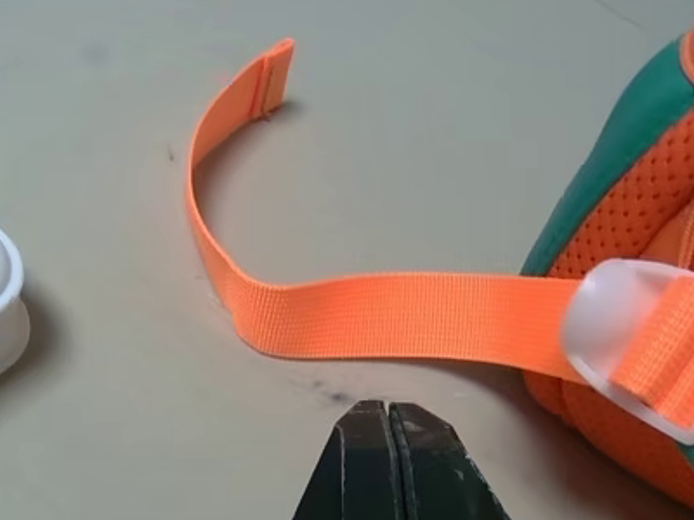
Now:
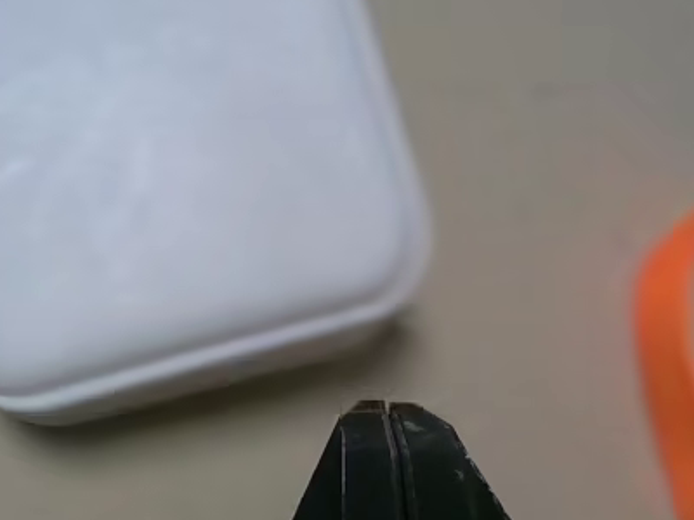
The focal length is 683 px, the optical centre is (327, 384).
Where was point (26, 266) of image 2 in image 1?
out of view
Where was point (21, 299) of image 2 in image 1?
out of view
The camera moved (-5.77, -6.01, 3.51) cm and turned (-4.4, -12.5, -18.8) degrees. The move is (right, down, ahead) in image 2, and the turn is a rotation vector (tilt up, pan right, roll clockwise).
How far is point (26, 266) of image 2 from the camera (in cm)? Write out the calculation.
Match in image 1: out of view, so can't triangulate
Estimated depth: about 13.3 cm
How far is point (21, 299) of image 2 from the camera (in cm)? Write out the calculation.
Match in image 1: out of view, so can't triangulate
Estimated depth: about 13.1 cm
